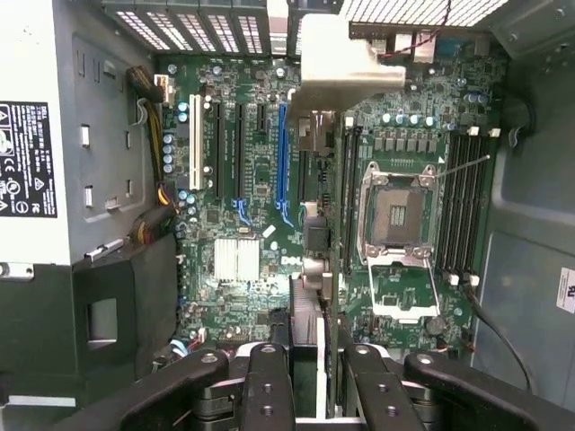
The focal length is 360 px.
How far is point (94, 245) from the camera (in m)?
0.235
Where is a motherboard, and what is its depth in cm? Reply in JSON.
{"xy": [256, 186], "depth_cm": 34.5}
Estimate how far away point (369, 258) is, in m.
0.347
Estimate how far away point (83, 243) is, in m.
0.220
